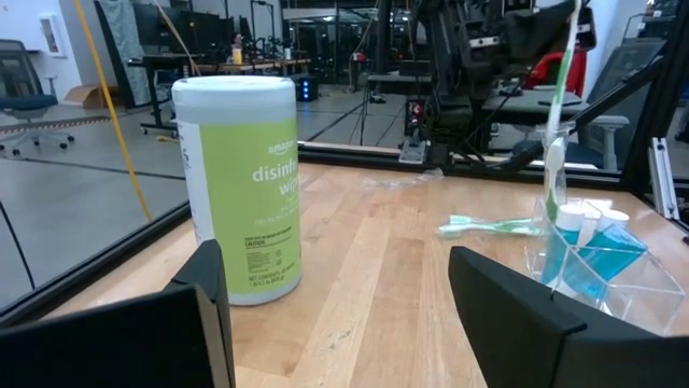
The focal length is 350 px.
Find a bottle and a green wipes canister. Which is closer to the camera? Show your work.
Bottle: at (571, 211), depth: about 33.8 cm
Green wipes canister: at (235, 109), depth: about 27.1 cm
Depths: 27.1 < 33.8
Closer: green wipes canister
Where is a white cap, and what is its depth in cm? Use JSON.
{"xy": [614, 217], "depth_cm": 33.3}
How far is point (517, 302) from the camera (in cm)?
7.3
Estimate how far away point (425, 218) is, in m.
0.539
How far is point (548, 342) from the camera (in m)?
0.064
